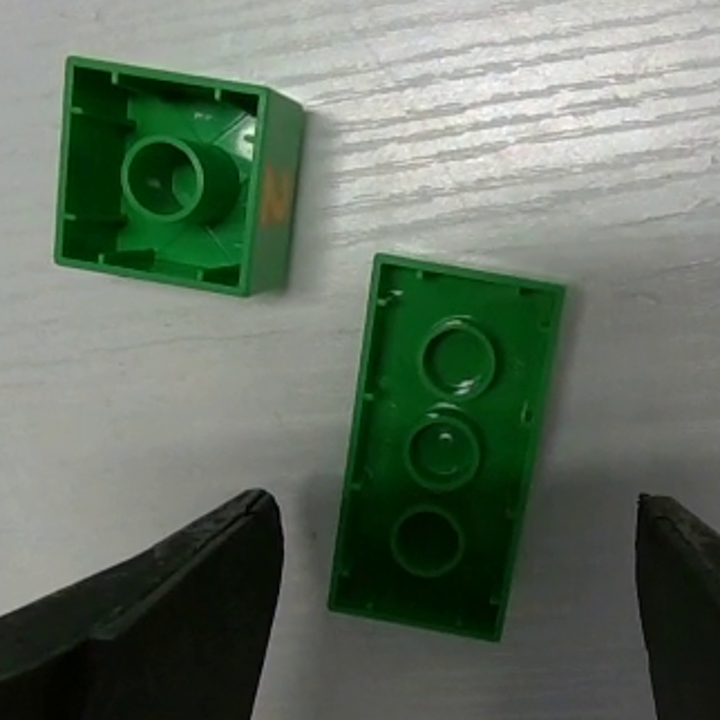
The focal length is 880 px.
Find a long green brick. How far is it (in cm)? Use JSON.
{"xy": [443, 446], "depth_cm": 15.4}
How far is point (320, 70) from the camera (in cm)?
14.9
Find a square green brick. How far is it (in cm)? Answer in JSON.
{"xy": [175, 206], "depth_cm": 14.1}
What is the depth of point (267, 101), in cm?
12.9
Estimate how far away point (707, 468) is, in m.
0.158
